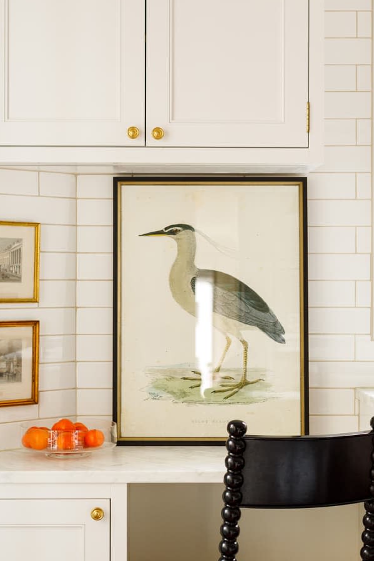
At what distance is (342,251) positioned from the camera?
245 cm

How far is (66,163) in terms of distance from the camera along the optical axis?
2077 millimetres

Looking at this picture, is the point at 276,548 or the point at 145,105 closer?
the point at 145,105

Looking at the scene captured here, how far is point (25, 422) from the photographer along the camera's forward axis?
230 cm

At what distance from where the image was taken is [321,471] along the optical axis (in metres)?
1.53

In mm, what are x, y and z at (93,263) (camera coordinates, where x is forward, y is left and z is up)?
(2416, 314, 59)

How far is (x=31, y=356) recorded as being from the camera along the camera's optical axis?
2306 mm

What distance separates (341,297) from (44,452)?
110 centimetres

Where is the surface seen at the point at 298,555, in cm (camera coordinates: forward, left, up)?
(243, -38, -94)

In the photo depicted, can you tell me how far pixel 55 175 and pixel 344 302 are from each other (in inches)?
41.8

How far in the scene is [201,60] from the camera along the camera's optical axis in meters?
2.04

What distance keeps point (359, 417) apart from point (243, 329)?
0.50m

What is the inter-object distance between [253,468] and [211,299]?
0.91 m

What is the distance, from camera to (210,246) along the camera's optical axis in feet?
7.80

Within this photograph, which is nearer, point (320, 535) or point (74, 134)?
point (74, 134)

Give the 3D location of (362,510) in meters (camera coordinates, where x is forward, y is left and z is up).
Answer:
(2.38, -0.59, -0.77)

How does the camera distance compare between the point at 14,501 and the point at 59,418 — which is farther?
the point at 59,418

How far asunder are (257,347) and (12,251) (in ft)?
2.78

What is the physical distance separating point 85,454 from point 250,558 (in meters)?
0.72

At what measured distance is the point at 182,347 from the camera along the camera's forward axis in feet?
7.74

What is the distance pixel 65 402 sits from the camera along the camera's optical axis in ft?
7.84
